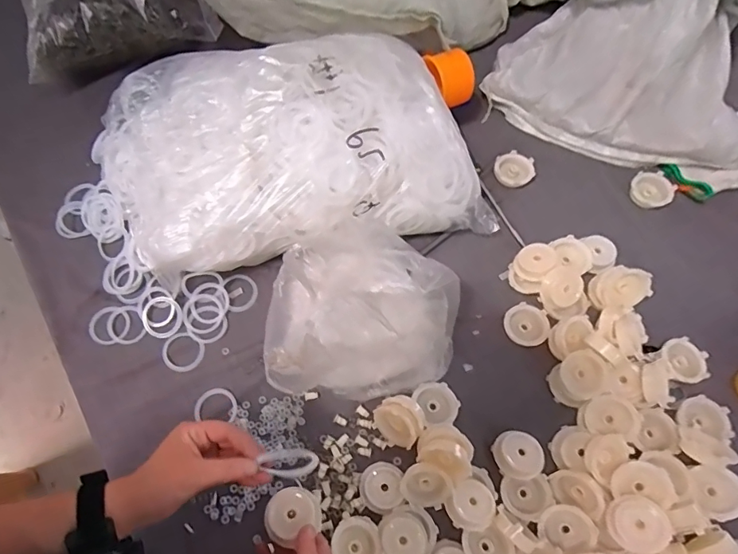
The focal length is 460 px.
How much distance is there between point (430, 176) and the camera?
596 mm

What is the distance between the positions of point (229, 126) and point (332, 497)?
0.446 m

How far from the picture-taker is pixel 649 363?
0.581 m

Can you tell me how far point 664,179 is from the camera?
729 millimetres

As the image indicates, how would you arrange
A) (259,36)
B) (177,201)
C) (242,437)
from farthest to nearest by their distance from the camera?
(259,36) > (177,201) > (242,437)

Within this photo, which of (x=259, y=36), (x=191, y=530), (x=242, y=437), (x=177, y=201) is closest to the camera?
(x=242, y=437)

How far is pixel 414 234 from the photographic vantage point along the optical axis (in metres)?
0.655

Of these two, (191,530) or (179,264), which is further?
(179,264)

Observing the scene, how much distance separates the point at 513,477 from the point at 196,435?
1.167 ft

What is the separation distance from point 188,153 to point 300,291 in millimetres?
230

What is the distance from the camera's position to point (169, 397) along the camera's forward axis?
547 mm

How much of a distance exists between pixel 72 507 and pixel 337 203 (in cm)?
40.7

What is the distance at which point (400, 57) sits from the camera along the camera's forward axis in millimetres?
596

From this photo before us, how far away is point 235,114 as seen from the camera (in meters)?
0.549

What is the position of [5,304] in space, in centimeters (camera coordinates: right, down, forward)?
(-113.5, 8.2, 131.1)

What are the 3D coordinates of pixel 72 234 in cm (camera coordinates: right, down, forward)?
(-43.3, -6.2, 63.4)

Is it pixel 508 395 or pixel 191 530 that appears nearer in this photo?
pixel 191 530

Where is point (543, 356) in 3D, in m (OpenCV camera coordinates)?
(0.212, 0.102, 0.603)

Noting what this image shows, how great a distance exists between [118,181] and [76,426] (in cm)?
92.0

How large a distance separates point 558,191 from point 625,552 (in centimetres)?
46.3

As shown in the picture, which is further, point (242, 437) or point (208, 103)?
point (208, 103)

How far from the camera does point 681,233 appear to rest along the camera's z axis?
69.8 centimetres

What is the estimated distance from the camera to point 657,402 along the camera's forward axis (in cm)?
57.4
